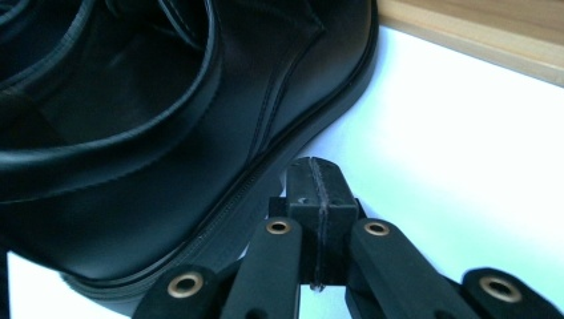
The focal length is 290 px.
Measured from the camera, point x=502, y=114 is 15.5cm away.
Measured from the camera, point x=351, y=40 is 17.5cm away.
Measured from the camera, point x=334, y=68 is 16.8cm away.
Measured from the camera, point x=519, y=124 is 15.0cm away.
